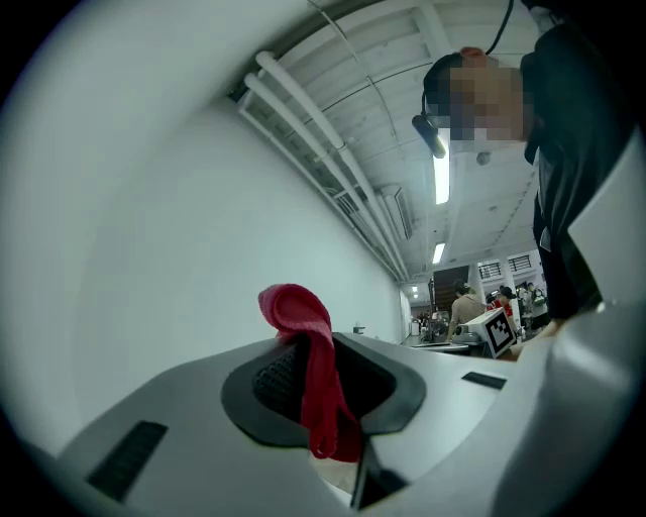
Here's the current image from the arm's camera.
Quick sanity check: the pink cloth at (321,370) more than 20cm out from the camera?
no
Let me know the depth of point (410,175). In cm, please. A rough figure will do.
145
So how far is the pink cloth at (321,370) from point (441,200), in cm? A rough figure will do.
207
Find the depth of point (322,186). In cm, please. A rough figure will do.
145
